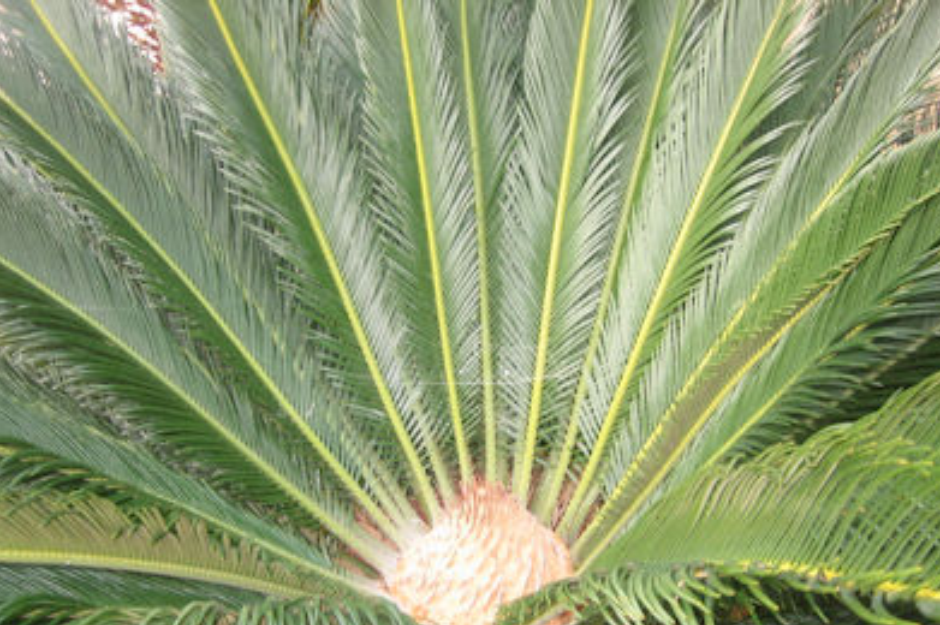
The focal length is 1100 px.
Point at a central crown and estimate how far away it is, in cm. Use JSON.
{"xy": [477, 563], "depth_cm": 186.6}
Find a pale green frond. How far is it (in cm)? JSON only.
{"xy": [768, 323], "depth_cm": 167.8}
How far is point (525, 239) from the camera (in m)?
2.059
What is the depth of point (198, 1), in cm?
186.5
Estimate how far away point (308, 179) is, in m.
1.973
